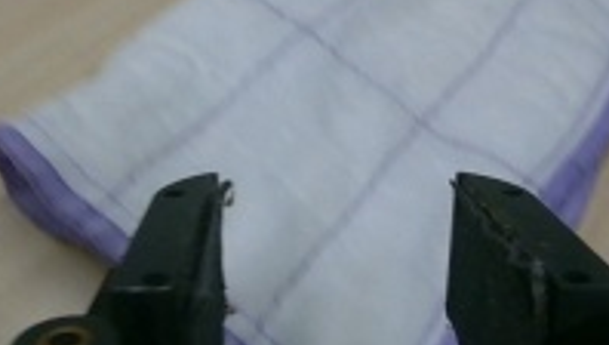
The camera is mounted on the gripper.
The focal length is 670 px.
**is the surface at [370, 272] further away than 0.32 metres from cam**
No

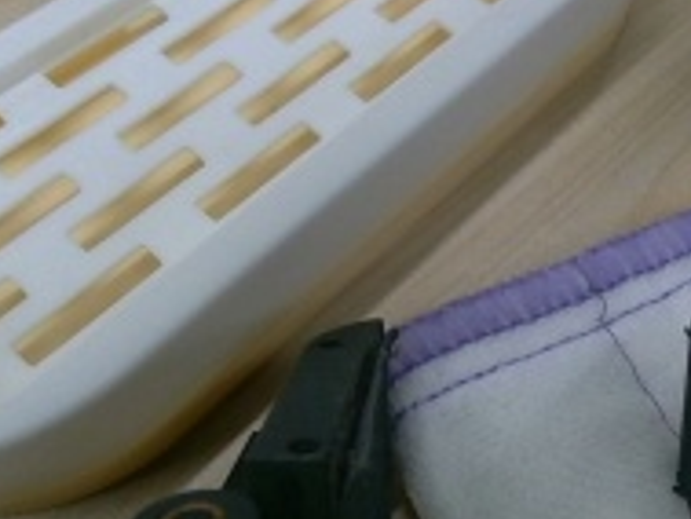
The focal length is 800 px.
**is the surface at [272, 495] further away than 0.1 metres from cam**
No

